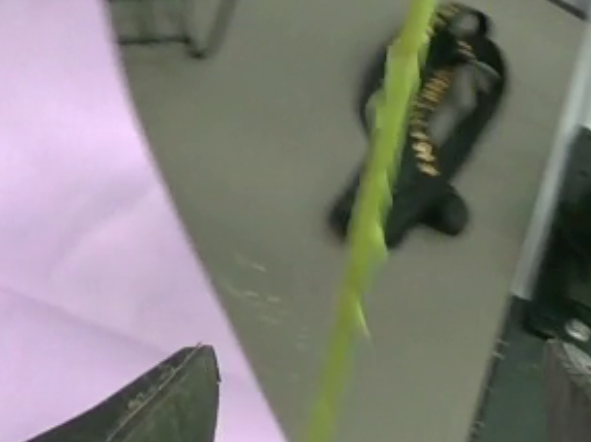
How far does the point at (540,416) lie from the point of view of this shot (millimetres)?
Its depth is about 487 mm.

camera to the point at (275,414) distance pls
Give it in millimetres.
Maybe 446 mm.

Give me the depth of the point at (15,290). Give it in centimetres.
That's 44.3 cm.

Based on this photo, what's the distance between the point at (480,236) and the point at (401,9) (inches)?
The distance is about 8.5 in.

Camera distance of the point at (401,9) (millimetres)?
About 660 mm.

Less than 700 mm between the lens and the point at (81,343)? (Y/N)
Y

